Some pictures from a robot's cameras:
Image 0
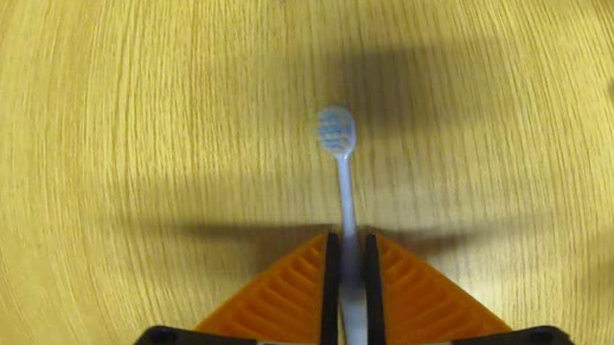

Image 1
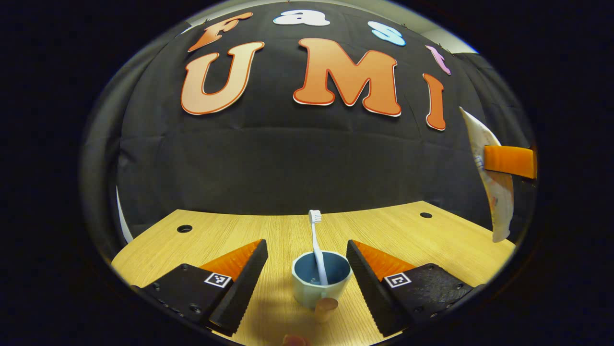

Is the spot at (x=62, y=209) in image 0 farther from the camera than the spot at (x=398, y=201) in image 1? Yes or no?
No
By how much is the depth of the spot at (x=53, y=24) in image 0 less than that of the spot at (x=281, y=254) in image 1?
13.6 cm
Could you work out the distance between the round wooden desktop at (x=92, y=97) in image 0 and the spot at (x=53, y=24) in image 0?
7.8 cm
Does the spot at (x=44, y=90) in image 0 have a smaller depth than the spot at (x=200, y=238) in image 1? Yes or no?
Yes
